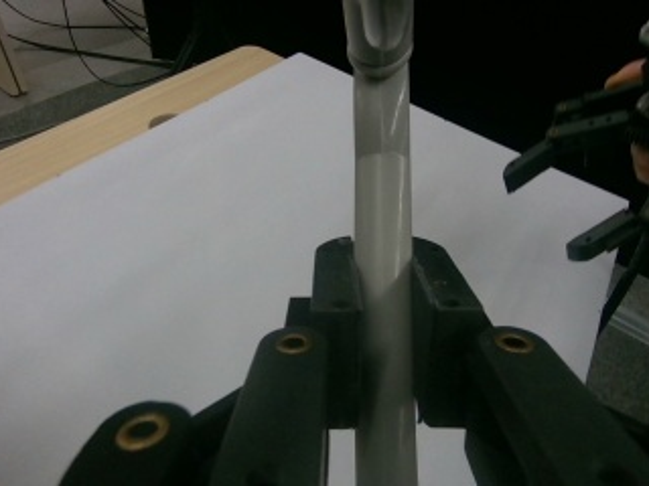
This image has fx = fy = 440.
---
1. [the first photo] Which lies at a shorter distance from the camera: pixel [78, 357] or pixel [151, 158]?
Pixel [78, 357]
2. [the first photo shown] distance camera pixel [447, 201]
48.5 cm
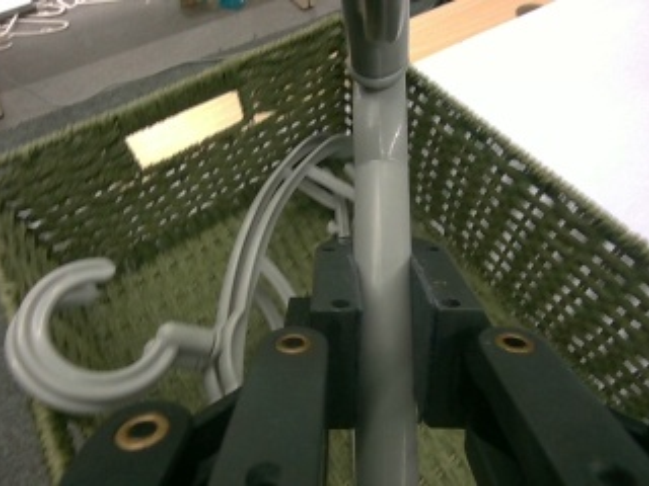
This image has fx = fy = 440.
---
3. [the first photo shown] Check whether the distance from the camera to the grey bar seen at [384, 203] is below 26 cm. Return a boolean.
True
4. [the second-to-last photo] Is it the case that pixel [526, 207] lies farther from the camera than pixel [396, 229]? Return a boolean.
True
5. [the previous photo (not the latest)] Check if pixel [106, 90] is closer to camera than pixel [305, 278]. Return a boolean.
False
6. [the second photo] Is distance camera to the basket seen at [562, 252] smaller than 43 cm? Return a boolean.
True
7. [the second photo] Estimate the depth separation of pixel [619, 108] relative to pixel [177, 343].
21.0 cm
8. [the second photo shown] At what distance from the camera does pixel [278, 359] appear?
6.8 cm
